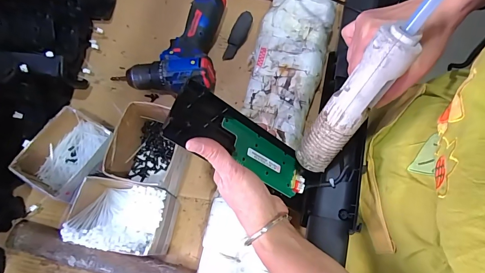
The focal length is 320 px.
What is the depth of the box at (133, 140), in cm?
48.3
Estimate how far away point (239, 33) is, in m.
0.57
